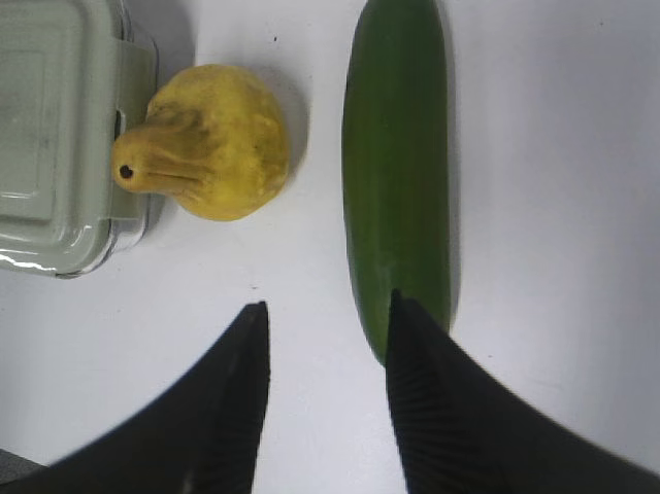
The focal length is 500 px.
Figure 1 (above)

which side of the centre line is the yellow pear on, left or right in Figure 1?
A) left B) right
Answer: A
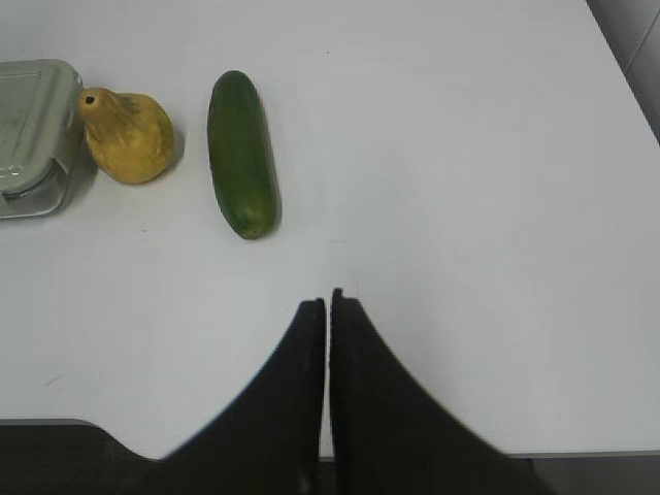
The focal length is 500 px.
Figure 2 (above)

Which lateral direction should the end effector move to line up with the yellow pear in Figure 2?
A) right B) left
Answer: B
